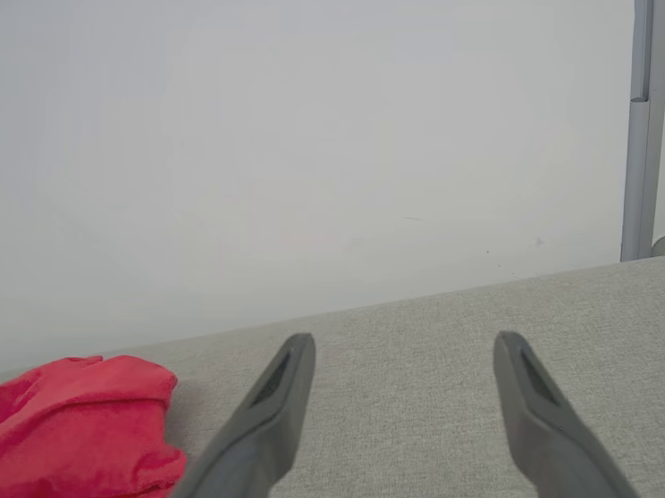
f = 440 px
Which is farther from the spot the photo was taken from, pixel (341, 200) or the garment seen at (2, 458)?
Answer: pixel (341, 200)
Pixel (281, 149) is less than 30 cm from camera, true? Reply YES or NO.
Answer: NO
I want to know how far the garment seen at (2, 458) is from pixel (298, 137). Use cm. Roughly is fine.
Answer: 36 cm
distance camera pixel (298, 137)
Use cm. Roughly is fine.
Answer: 50 cm
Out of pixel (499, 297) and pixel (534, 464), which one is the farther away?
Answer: pixel (499, 297)
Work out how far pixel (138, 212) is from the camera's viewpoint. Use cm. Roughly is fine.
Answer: 55 cm
